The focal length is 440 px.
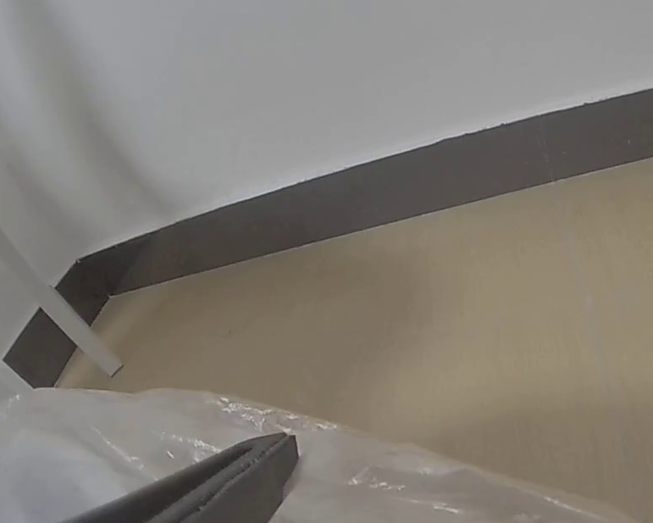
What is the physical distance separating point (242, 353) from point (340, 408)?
0.176 meters

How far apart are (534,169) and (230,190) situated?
40.4 centimetres

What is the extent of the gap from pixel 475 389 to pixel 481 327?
0.065 metres

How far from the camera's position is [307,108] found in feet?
1.673

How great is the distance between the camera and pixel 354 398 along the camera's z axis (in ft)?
1.327

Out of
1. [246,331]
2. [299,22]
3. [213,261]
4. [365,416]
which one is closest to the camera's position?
[365,416]

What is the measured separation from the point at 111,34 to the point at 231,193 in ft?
0.845

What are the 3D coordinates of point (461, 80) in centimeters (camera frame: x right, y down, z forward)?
(13.7, -19.6, 43.5)

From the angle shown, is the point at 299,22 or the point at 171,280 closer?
the point at 299,22

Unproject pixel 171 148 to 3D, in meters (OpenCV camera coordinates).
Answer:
(-0.215, -0.145, 0.603)

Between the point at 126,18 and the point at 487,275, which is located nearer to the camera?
the point at 487,275

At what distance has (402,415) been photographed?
36.4cm

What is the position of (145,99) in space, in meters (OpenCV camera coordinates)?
(-0.245, -0.199, 0.563)

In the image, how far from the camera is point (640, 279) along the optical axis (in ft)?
1.048

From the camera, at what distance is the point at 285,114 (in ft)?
1.717

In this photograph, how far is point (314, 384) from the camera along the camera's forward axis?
44.3 centimetres

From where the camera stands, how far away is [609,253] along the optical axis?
0.360m

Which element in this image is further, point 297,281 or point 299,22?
point 297,281

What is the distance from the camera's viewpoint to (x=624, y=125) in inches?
15.80

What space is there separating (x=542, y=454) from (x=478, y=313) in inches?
6.11

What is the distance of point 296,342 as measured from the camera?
1.653ft

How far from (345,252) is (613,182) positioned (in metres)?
0.349

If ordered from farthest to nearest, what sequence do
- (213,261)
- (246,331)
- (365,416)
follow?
(213,261) → (246,331) → (365,416)
